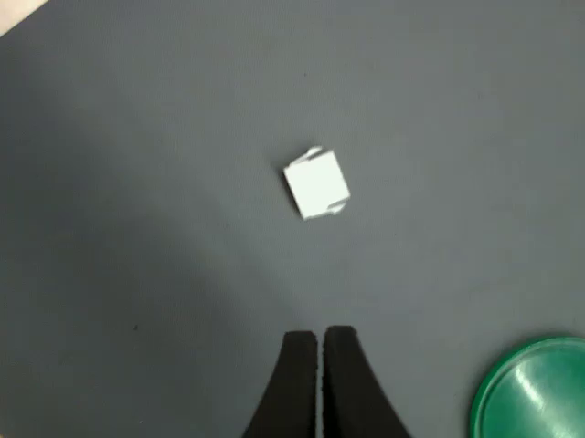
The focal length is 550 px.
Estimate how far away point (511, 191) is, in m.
0.27
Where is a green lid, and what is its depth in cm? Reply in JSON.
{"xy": [535, 391], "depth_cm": 27.7}
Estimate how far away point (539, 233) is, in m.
0.27
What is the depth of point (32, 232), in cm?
24.1
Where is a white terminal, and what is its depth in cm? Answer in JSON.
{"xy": [317, 182], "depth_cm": 24.7}
